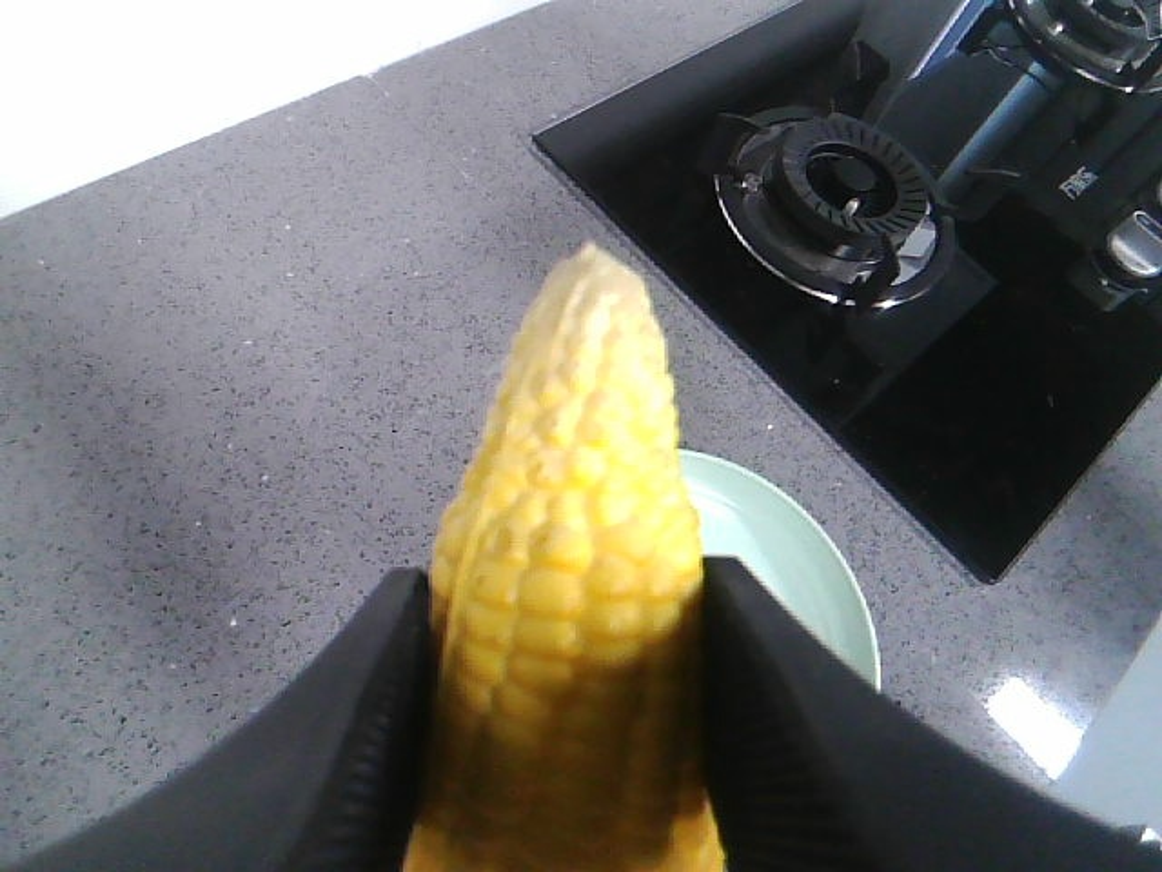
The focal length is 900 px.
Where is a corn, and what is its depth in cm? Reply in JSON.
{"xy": [567, 564], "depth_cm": 10.0}
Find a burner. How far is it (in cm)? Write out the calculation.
Location: (825, 198)
Opposite edges: (717, 191), (949, 225)
Size in pixels = sqrt((949 - 717)^2 + (225 - 191)^2) = 234 px
True size: about 16.7 cm
Depth = focal length * true size / size in pixels = 900 * 16.7 / 234 = 64.2 cm
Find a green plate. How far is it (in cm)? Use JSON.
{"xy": [752, 522], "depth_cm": 48.1}
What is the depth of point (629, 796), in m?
0.103
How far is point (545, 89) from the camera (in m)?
0.638
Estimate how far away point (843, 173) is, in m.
0.611
